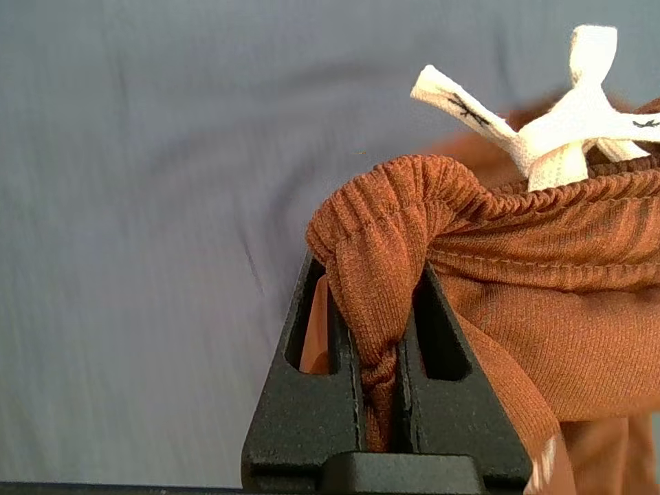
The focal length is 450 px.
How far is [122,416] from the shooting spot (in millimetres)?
220

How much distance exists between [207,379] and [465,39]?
0.277 metres

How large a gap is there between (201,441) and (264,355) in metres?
0.053

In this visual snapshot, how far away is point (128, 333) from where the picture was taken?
0.742 feet

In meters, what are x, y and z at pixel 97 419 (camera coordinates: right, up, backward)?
(-0.117, -0.086, -0.218)

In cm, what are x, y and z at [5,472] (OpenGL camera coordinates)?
(-16.3, -11.3, -21.7)

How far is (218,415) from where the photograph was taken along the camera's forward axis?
0.742 feet

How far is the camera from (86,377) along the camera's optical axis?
22.2cm

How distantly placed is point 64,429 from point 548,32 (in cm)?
40.5

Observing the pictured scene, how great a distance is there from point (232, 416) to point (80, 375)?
0.263 feet

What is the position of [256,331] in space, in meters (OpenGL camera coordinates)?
(-0.040, -0.045, -0.238)

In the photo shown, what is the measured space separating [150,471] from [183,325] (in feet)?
0.241

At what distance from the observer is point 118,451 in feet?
0.711

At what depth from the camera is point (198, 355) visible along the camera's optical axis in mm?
230

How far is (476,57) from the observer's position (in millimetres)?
312

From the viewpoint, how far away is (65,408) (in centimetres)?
21.9

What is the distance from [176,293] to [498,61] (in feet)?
0.874

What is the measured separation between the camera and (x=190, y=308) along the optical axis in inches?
9.18
